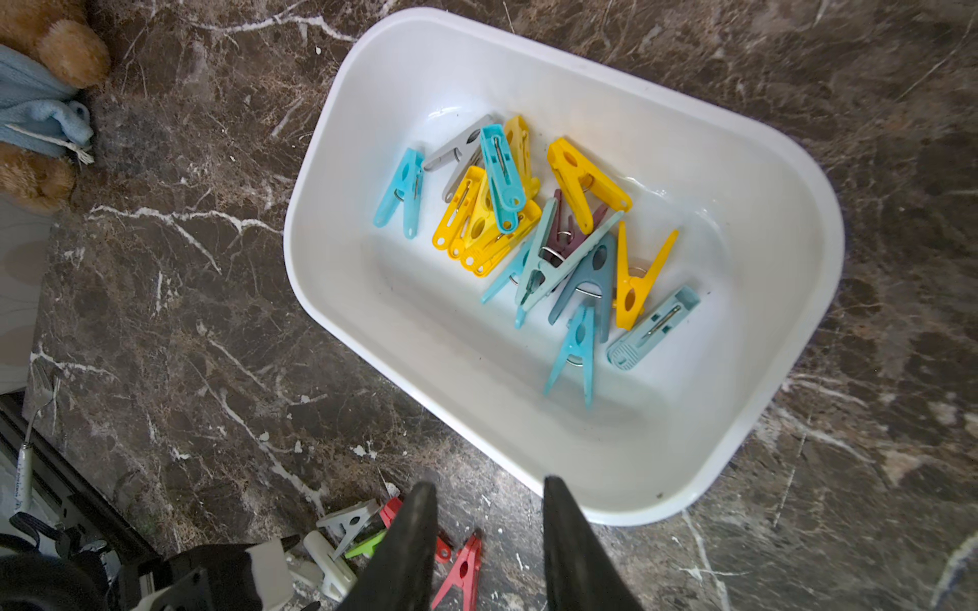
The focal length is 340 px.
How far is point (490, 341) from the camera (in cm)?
22.7
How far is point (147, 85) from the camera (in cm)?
34.7
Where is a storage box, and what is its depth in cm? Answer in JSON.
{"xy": [340, 174], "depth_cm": 21.2}
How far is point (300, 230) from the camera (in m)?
0.204
